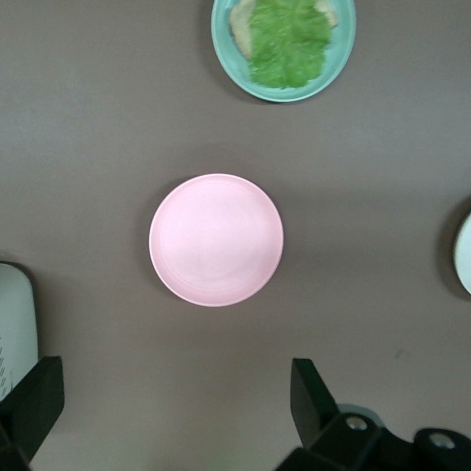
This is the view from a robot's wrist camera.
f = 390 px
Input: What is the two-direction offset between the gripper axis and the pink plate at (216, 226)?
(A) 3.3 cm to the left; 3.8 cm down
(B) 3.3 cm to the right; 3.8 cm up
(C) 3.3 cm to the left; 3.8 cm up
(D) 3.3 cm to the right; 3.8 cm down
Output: (B) 3.3 cm to the right; 3.8 cm up
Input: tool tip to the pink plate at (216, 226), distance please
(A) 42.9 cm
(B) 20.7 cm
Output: (A) 42.9 cm
